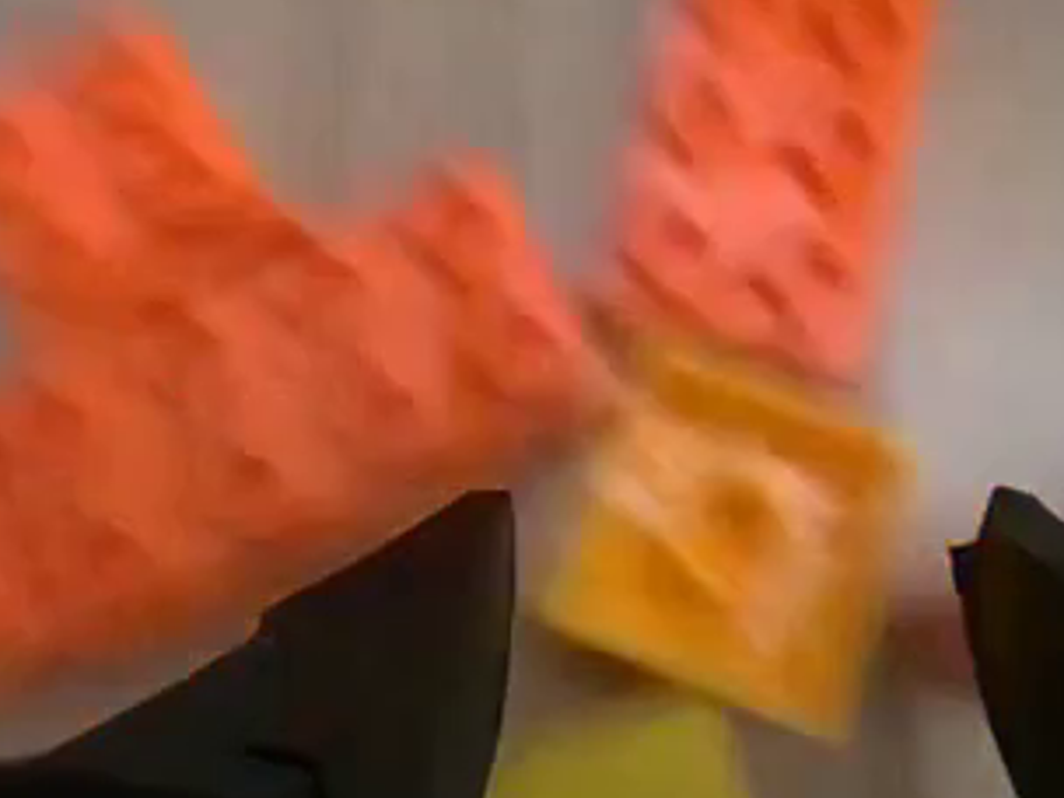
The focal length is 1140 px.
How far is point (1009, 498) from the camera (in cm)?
10.7
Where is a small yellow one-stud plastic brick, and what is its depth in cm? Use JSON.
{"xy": [719, 586], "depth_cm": 11.3}
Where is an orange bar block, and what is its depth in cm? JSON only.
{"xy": [789, 71], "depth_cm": 13.1}
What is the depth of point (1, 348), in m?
0.140
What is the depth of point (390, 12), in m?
0.153
